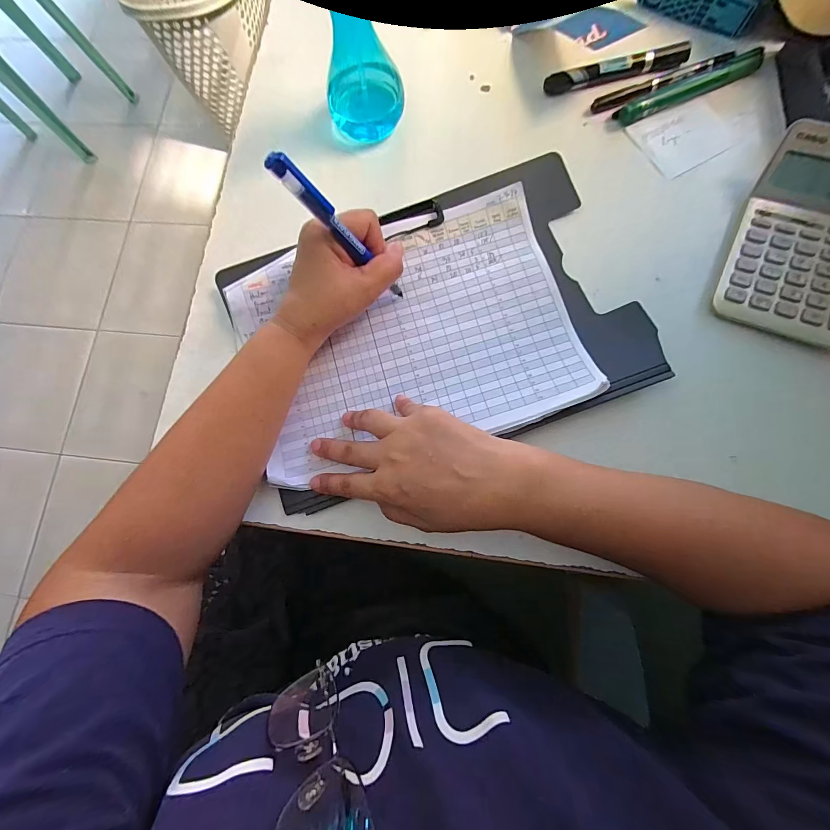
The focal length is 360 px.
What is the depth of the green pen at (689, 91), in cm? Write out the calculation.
Edges: (615, 120), (765, 56)
Actual size across the line of sight ~ 15.7 cm
Apparent size = sqrt((765 - 615)**2 + (120 - 56)**2) = 163 px
Depth = focal length * actual size / apparent size = 360 * 15.7 / 163 = 34.7 cm
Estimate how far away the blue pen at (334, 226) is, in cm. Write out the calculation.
Edges: (268, 153), (403, 297)
Actual size across the line of sight ~ 14.7 cm
Apparent size = sqrt((403 - 268)**2 + (297 - 153)**2) = 197 px
Depth = focal length * actual size / apparent size = 360 * 14.7 / 197 = 26.9 cm
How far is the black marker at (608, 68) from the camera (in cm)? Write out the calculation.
Edges: (542, 87), (690, 52)
Actual size across the line of sight ~ 15.0 cm
Apparent size = sqrt((690 - 542)**2 + (87 - 52)**2) = 152 px
Depth = focal length * actual size / apparent size = 360 * 15.0 / 152 = 35.5 cm
